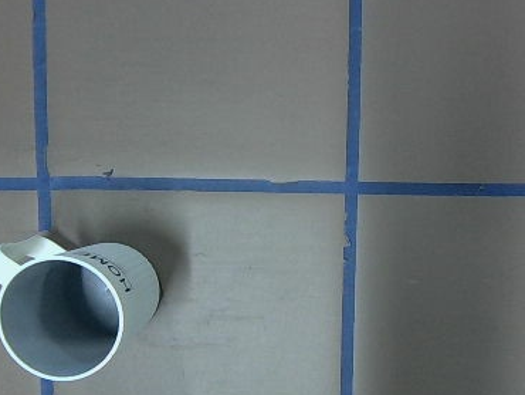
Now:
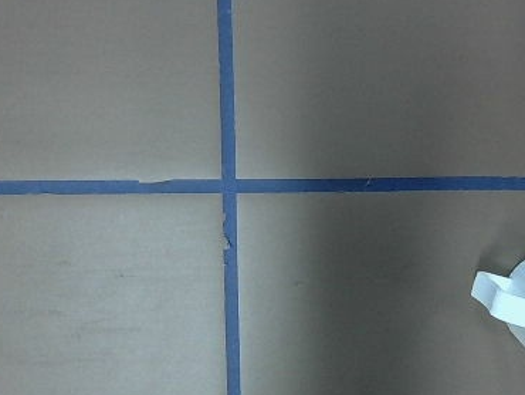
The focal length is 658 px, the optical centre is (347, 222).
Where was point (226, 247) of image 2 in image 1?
[346, 245]
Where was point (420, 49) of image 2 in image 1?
out of view
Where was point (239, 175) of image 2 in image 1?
[361, 178]
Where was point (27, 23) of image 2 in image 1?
[179, 36]
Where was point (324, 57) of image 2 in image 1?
[443, 71]
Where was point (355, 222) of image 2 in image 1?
[467, 224]
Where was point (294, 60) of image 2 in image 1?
[416, 73]
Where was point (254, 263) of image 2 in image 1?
[371, 260]
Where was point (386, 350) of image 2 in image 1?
[492, 347]
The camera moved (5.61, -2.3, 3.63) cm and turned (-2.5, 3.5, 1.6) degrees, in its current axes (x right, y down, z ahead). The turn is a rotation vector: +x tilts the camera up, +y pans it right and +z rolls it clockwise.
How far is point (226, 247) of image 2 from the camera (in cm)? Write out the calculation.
In image 1: (346, 245)
Lens distortion: small
Without the rotation = (346, 245) rotated by (2.5, -3.5, -1.6) degrees = (306, 217)
Parallax in x = 306 − 226 = 80 px
Pixels from centre = 306 − 347 = -41 px
Depth = (focal length × move right − pixels from centre × move ahead) ÷ parallax = (658 × 5.61 − (-41) × 3.63) ÷ 80 = (3691.38 − (-148.83)) ÷ 80 = 3840.21 ÷ 80 = 48.0 cm
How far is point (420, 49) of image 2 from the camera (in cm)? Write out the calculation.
In image 1: out of view, so can't triangulate
Depth ≈ 46.9 cm
